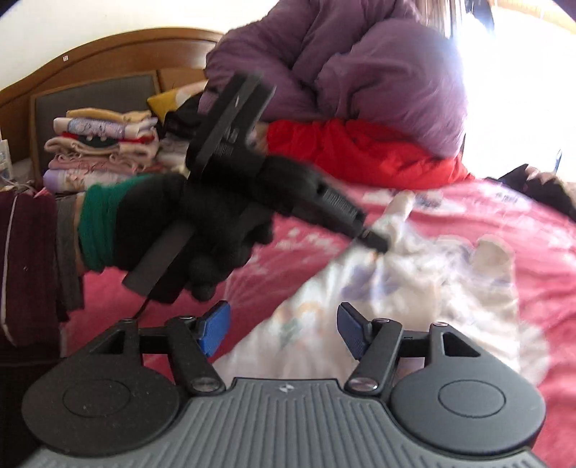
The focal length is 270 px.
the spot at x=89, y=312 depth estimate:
213 mm
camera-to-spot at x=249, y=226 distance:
190 mm
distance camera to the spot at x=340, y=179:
576 mm
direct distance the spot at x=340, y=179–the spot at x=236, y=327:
446 mm
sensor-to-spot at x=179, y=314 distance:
231 mm
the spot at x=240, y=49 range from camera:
609 mm
